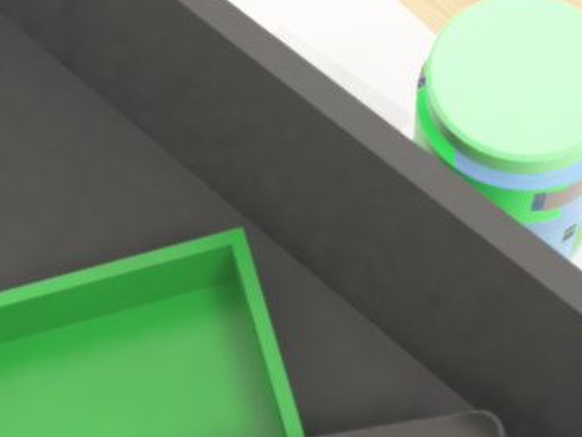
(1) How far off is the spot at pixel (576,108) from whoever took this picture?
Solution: 601 mm
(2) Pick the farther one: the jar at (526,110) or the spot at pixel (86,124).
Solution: the spot at pixel (86,124)
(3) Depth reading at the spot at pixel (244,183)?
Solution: 685 mm
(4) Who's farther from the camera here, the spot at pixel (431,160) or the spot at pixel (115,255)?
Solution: the spot at pixel (115,255)
